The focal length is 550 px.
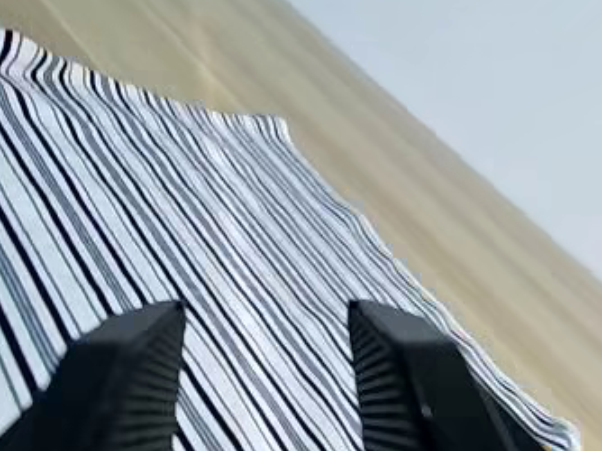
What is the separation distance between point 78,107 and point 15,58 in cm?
3.9

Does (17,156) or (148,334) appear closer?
(148,334)

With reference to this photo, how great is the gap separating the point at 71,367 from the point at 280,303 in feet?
0.670

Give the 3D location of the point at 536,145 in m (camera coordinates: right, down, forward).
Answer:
(0.240, -0.081, 0.628)

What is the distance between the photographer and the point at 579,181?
0.613 metres

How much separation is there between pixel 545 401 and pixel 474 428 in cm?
34.4

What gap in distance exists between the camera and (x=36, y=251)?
0.629 ft

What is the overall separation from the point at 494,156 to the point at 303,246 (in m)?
0.391

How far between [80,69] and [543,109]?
0.486 metres

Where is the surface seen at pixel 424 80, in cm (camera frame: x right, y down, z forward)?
(13.7, -16.4, 67.6)

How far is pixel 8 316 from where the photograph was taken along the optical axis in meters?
0.165

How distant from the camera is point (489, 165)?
649 millimetres

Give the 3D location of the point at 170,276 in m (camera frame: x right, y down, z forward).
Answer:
(-0.056, 0.022, 0.231)

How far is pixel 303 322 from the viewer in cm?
26.9

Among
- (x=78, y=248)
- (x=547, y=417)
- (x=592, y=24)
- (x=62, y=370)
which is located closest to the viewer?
(x=62, y=370)

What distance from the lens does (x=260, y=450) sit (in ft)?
0.633

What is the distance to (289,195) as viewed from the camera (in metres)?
0.361

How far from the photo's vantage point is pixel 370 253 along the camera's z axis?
371 mm

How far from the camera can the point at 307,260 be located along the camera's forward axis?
1.033 feet

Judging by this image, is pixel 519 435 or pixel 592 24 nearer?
pixel 519 435

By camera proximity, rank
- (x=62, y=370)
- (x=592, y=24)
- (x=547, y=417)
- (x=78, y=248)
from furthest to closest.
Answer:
(x=592, y=24) > (x=547, y=417) > (x=78, y=248) > (x=62, y=370)

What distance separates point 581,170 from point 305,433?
1.652ft

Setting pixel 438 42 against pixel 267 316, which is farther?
pixel 438 42
